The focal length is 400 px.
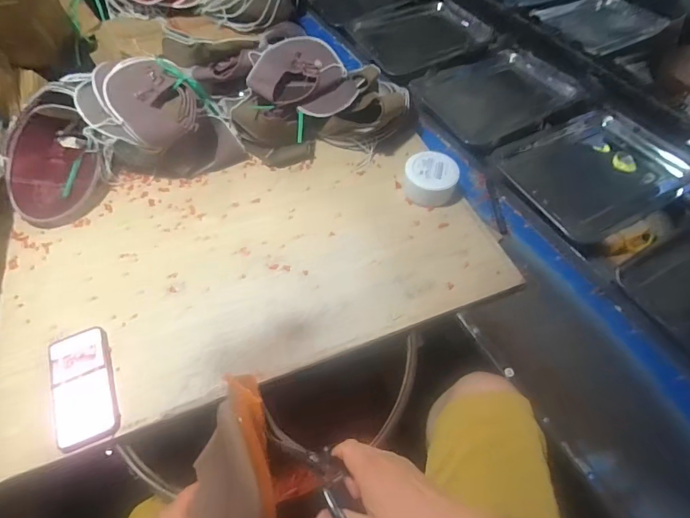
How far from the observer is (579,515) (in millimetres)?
555

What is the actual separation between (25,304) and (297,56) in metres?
0.697

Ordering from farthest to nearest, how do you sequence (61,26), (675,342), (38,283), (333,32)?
(333,32) → (61,26) → (675,342) → (38,283)

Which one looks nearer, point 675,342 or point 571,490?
point 571,490

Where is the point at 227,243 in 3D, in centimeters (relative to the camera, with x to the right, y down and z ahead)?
(-21.7, -2.9, 74.4)

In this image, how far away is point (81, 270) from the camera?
0.704m

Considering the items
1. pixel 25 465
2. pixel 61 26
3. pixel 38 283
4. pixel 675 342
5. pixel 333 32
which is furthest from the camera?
pixel 333 32

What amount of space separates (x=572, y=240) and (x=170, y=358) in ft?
2.389

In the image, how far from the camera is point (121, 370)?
61.2cm

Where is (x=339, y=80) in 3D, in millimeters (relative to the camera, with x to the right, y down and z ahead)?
(-11, -385, 868)

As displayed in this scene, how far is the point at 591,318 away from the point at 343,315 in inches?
17.53

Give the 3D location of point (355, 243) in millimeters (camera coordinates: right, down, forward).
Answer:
(19, -28, 749)

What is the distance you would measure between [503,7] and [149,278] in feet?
4.389

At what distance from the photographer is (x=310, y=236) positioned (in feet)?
2.465

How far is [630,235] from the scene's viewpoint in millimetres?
1522

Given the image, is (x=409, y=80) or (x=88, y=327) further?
(x=409, y=80)

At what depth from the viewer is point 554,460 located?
586 millimetres

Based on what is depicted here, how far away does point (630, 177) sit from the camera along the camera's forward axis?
933 millimetres

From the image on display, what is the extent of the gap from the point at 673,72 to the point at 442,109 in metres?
0.592

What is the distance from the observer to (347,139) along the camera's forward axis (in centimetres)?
86.4

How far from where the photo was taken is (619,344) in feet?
2.247

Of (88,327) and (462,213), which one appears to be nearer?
(88,327)

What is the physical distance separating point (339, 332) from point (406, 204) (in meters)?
0.309
